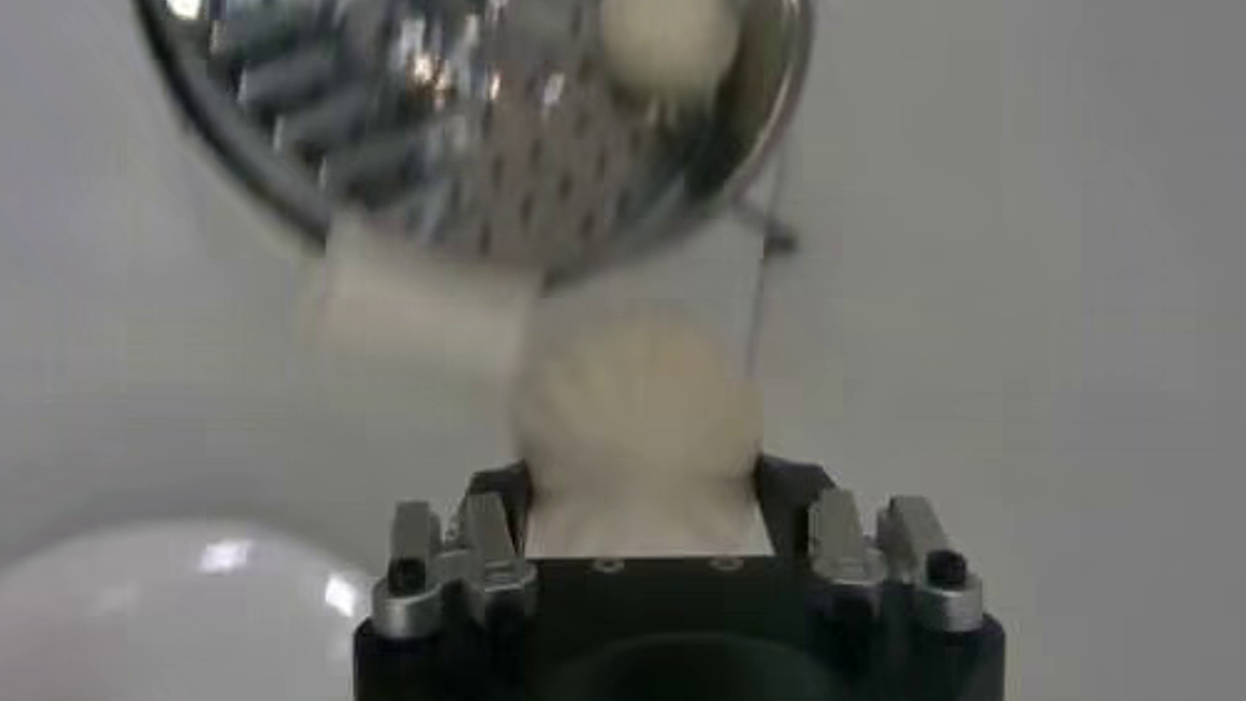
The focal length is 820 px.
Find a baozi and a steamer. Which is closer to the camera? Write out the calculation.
Baozi: pixel (635, 406), depth ≈ 23.3 cm
Steamer: pixel (461, 36), depth ≈ 39.1 cm
Compare the depths: 23.3 < 39.1
Closer to the camera: baozi
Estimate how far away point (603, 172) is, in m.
0.417
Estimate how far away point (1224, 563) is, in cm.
67.5
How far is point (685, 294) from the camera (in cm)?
60.2
